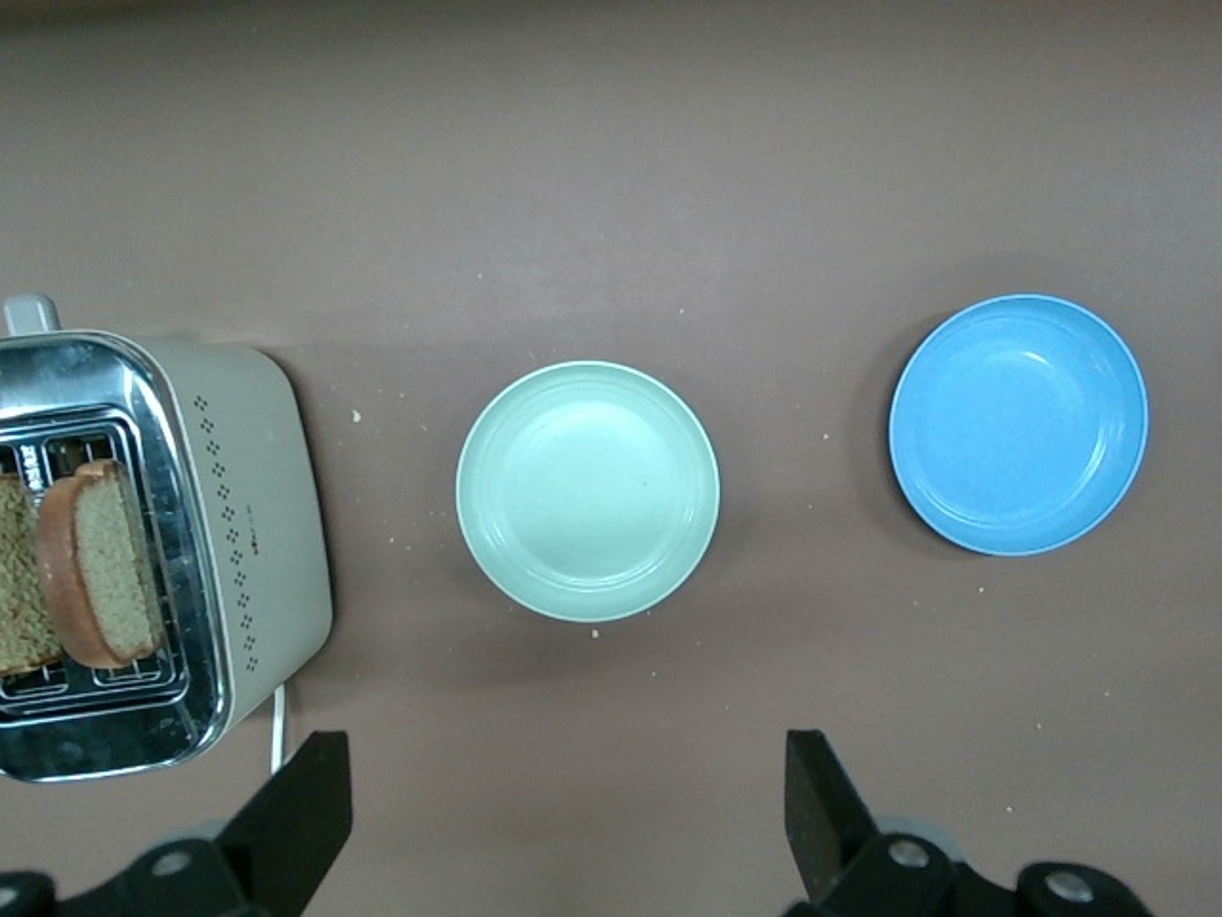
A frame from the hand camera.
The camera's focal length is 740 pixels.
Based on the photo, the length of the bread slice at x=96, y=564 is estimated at 104 mm.
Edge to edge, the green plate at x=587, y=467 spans 198 mm.
